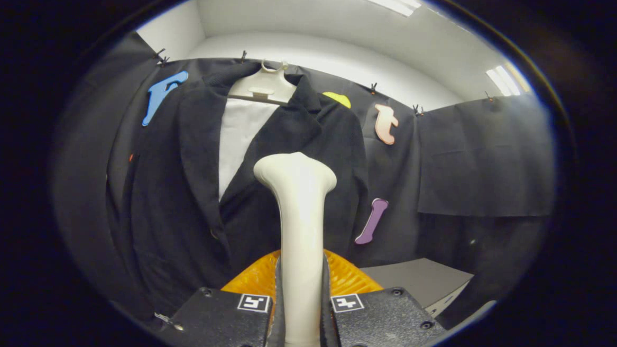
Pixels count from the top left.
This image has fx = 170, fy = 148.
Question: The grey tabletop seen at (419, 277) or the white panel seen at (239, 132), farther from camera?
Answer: the grey tabletop

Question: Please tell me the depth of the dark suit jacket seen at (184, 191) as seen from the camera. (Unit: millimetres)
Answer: about 179 millimetres

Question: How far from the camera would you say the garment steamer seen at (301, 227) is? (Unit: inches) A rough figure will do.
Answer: about 4 inches

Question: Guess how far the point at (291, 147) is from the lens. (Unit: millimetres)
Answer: about 234 millimetres

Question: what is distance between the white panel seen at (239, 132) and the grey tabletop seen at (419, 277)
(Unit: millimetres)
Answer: about 684 millimetres

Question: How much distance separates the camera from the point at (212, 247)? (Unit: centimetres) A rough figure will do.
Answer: about 18 centimetres

